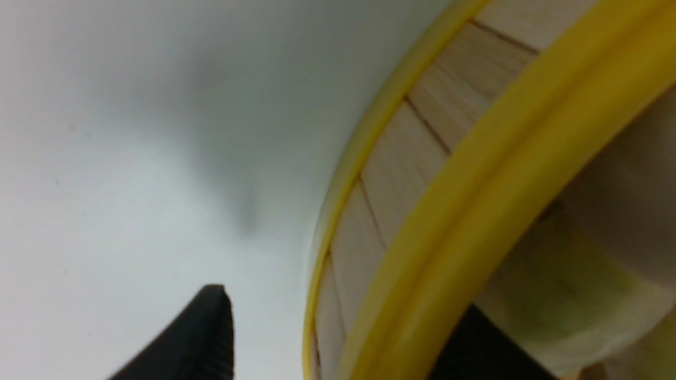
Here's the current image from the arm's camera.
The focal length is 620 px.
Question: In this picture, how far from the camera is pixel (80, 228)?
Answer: 5.3in

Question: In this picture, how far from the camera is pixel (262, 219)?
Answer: 5.4in

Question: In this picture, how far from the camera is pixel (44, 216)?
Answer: 5.2in

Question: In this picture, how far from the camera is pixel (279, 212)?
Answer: 5.4in

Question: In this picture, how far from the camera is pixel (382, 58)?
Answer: 5.0in

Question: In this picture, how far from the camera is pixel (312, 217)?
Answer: 5.4in

